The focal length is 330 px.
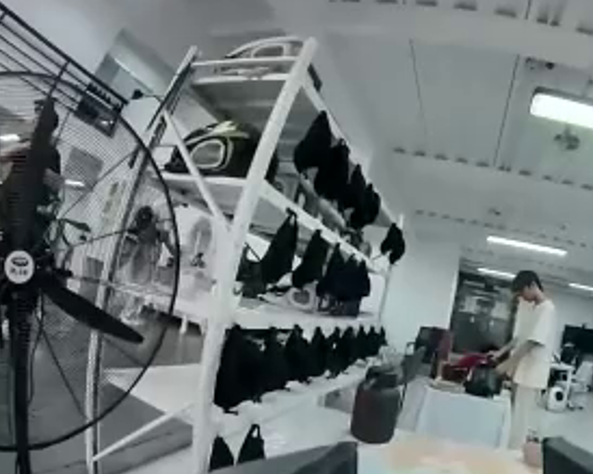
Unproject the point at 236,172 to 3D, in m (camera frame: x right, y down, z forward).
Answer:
(-0.216, -0.229, 1.263)

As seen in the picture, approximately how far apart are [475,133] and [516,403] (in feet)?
8.29

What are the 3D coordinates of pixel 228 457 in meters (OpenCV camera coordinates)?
(-0.280, 0.699, 1.015)

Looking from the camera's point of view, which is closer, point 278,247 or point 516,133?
point 278,247

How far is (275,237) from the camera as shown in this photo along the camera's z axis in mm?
1255

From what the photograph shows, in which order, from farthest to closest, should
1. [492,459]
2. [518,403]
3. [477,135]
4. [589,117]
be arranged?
[477,135] > [518,403] > [589,117] > [492,459]

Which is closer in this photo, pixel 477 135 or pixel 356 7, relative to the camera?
pixel 356 7

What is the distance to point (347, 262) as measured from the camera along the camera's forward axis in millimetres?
1881

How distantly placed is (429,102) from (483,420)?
8.728 feet

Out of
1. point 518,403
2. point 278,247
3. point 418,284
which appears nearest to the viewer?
point 278,247

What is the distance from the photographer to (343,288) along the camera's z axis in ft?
5.98

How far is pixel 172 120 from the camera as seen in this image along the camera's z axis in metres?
1.42

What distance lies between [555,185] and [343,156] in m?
2.95

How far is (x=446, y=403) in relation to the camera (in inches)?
74.20

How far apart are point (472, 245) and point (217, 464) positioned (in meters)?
5.13

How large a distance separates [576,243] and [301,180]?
4.87 meters

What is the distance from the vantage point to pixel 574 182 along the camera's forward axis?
2.66 meters

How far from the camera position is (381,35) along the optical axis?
192.9cm

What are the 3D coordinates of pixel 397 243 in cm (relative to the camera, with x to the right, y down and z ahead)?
(81.9, 4.4, 267.7)

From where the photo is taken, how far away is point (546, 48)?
1406 mm

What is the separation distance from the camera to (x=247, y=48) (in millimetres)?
1410

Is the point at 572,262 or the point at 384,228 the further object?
the point at 572,262

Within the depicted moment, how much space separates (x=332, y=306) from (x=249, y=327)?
3.742 ft
